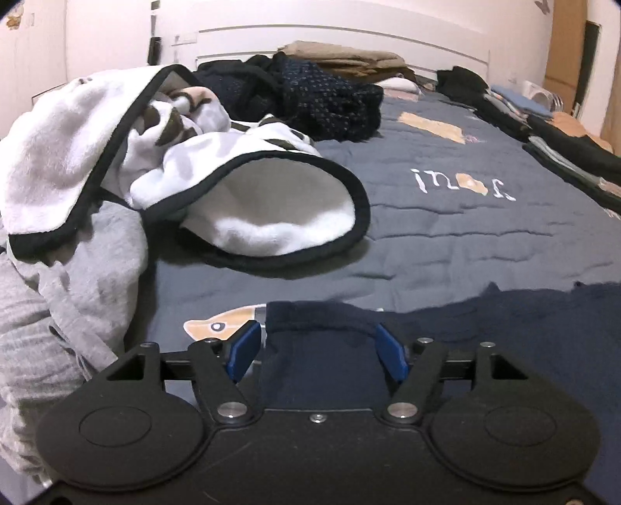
- Say the depth of the dark dotted garment at (330, 101). Measure in cm. Return JSON.
- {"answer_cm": 45}
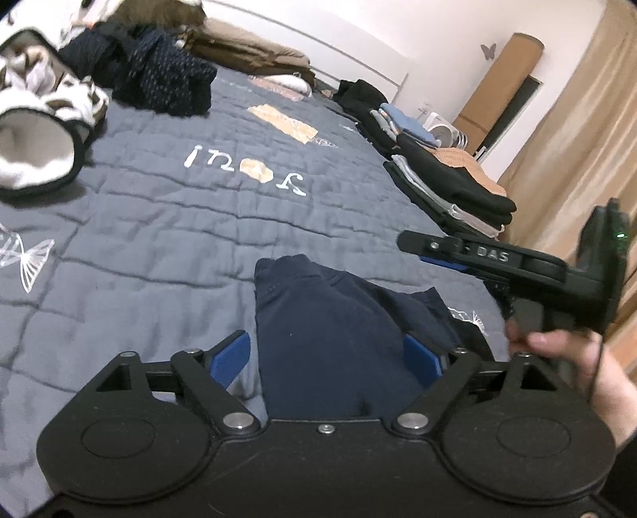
- Say the depth of the navy garment at (331, 331). Measure in cm. Return JSON.
- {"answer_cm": 22}
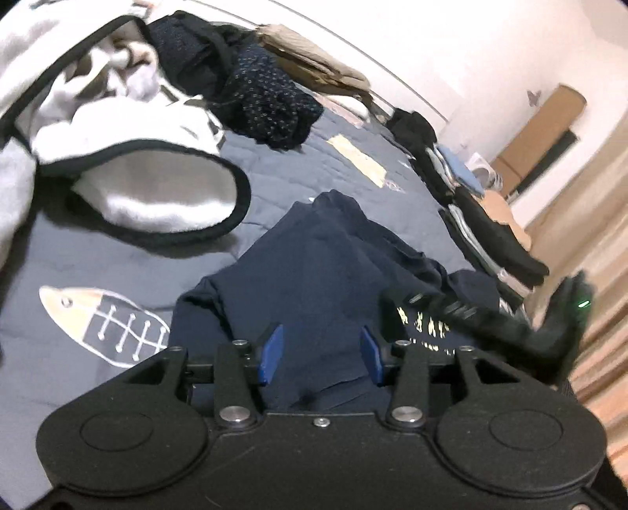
- Say the depth of the navy T-shirt at (314, 255). Measure in cm. Return JSON.
- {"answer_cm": 29}
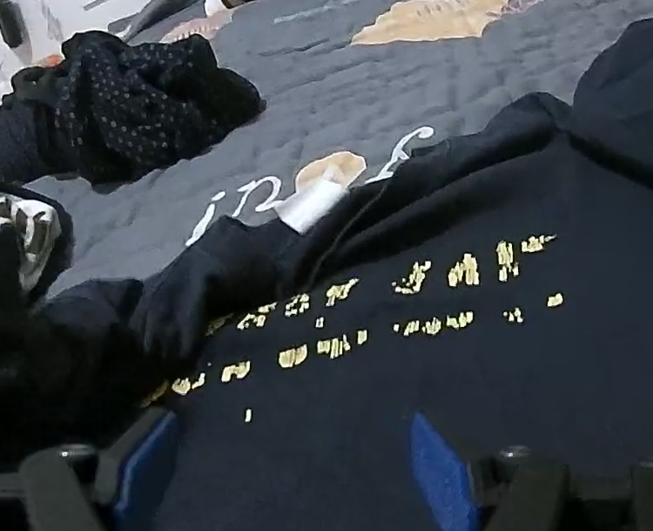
- Say the depth of the grey-blue quilted bedspread at (479, 67). Measure in cm. Return JSON.
- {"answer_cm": 56}
